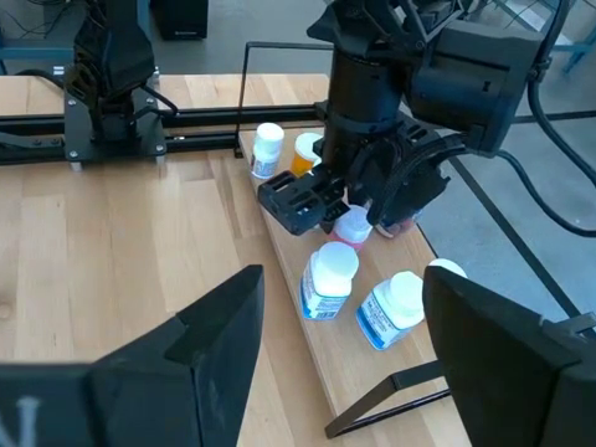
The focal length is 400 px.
Given the surface at (68, 225) and the surface at (494, 282), return the one closer to the camera.
Answer:
The surface at (68, 225).
How far does the camera sit from the surface at (582, 80) in metres? A rough figure will do.
Answer:
About 3.12 meters.
distance from camera to the surface at (52, 175) in metres? A rough figure will do.
Answer:
About 0.52 meters.
